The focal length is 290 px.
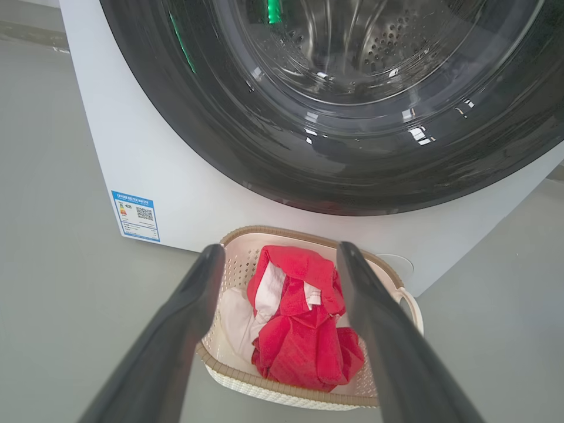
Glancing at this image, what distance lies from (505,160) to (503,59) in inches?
4.13

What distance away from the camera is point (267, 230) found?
45.0 centimetres

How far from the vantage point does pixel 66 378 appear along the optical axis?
0.344 metres

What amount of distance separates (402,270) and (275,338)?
0.845ft

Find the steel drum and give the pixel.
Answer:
(362, 53)

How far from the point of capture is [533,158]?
0.296 metres

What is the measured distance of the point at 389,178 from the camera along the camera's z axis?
0.358 metres

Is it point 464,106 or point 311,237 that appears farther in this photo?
point 311,237

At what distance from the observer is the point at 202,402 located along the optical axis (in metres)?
0.373

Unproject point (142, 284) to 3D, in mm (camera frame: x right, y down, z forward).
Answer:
(-228, 120, 458)

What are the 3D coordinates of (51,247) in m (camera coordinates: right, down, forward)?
(-0.385, 0.059, 0.461)

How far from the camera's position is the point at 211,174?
40.7cm

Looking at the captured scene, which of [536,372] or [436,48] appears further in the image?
[536,372]

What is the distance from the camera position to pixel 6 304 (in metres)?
0.384

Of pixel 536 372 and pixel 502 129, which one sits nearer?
pixel 502 129

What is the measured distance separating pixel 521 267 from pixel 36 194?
3.843 ft

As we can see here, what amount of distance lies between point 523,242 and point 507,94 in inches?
30.70

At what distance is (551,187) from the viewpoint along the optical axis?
117.3 centimetres
